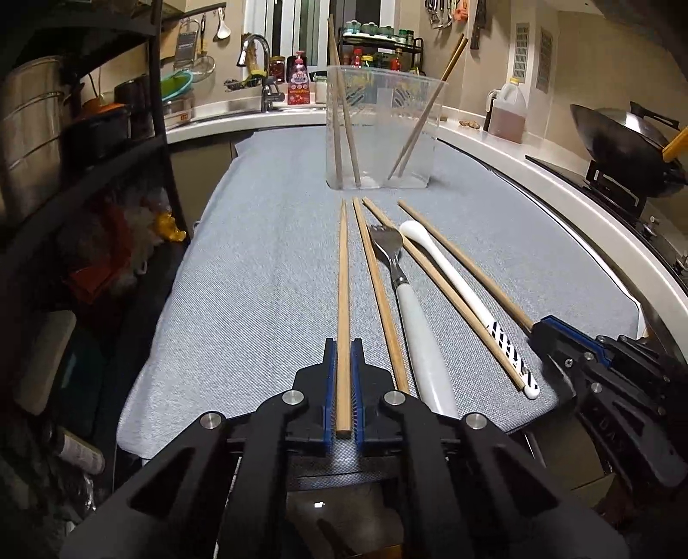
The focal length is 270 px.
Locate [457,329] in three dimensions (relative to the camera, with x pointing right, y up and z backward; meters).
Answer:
(0.071, -0.031, -0.155)

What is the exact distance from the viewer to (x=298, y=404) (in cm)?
7.2

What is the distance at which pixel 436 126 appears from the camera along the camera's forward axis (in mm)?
287

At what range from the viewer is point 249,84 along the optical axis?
2.752ft

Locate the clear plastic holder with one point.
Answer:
(382,128)

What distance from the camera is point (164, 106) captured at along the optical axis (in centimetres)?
75.5

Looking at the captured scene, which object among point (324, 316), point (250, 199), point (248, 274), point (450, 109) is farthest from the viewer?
point (450, 109)

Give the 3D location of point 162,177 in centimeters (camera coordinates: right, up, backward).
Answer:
(-57.4, 32.3, -64.3)

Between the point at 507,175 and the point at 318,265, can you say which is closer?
the point at 318,265

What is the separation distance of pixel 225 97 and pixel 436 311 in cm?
136.7

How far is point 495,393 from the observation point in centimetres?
11.9

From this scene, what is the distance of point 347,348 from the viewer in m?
0.134

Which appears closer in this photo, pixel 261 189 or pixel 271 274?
pixel 271 274

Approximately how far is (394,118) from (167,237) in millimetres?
816

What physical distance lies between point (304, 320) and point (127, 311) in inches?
25.69

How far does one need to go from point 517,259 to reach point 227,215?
29.7 centimetres

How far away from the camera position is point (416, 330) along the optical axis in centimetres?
14.1

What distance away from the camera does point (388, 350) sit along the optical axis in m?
0.141
